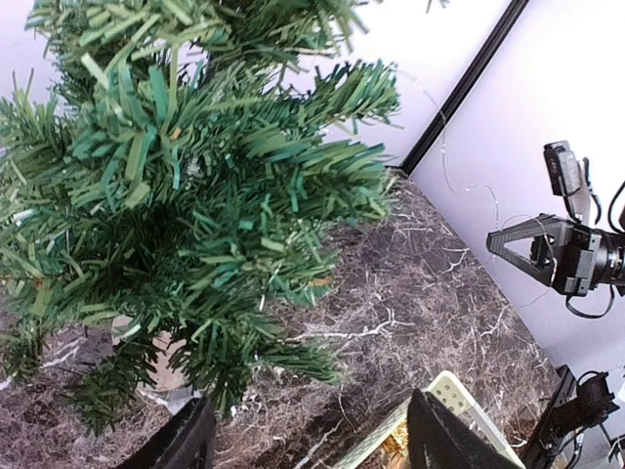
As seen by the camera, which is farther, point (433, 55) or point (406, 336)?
point (433, 55)

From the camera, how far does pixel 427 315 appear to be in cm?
54.4

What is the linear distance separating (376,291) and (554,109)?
62.5 cm

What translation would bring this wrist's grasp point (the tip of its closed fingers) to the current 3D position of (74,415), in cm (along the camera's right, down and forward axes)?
(-22.6, 12.1, 14.8)

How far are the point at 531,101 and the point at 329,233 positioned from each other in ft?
2.023

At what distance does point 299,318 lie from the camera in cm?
43.9

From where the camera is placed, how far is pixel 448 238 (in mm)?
759

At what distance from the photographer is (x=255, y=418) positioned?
1.057 feet

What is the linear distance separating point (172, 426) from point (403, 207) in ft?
2.469

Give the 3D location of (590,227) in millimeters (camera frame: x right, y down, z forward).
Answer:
(280, -9, 244)

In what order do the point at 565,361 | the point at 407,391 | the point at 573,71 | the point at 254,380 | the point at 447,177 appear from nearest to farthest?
the point at 254,380 < the point at 407,391 < the point at 573,71 < the point at 565,361 < the point at 447,177

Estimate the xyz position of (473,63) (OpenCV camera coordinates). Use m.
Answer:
(0.450, -0.459, 0.732)

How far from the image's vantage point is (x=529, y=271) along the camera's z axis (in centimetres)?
27.6

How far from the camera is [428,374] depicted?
0.456 metres

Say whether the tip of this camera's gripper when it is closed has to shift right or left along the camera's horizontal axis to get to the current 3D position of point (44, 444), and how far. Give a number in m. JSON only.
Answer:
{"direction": "left", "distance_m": 0.247}

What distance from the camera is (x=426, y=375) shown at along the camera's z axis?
45.2 centimetres

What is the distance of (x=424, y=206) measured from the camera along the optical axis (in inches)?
32.20

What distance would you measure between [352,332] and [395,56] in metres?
0.555

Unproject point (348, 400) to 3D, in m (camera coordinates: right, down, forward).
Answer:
(0.055, 0.204, 0.381)

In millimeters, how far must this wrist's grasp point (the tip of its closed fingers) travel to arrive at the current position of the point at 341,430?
313

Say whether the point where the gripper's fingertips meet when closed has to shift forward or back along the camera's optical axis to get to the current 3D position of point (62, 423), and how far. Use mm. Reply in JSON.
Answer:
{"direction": "forward", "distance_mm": 137}

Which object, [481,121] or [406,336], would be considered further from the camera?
[481,121]

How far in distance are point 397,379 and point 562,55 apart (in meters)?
0.809

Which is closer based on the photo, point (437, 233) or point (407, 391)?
point (407, 391)

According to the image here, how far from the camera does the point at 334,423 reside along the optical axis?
352mm

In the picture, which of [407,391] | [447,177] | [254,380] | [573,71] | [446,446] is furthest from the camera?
[447,177]

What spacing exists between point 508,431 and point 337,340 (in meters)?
0.357
